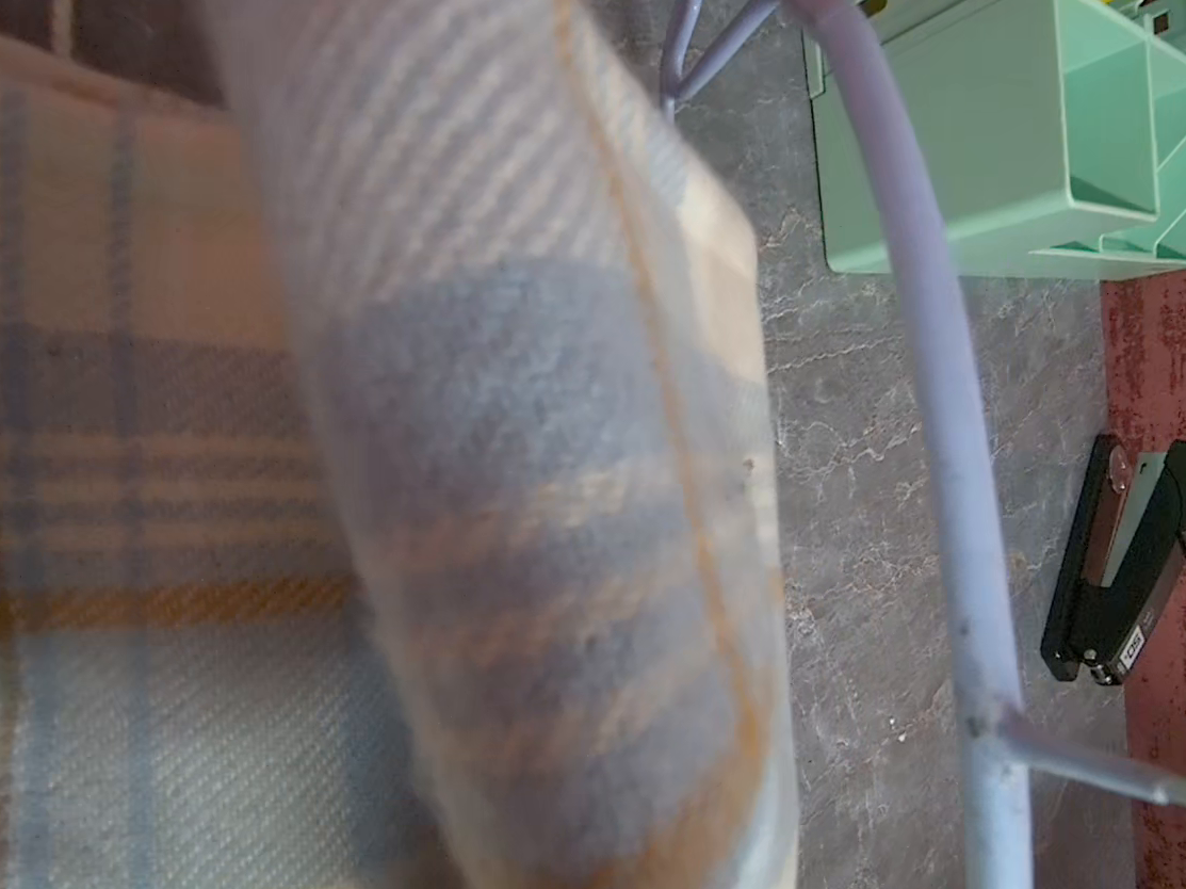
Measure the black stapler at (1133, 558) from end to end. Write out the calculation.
Actual size ≈ 13.6 cm
Opposite edges: (1099, 682), (1162, 453)
Size in the image = √((1162 − 1099)² + (682 − 453)²) = 238 px
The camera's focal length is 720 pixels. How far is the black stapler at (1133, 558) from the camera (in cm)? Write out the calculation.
Depth = focal length × actual size ÷ size in the image = 720 × 13.6 ÷ 238 = 41.1 cm
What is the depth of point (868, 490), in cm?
30.6
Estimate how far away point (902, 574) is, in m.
0.32
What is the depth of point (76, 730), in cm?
11.2
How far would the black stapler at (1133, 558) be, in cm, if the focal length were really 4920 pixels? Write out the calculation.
Depth = focal length × actual size ÷ size in the image = 4920 × 13.6 ÷ 238 = 281.1 cm
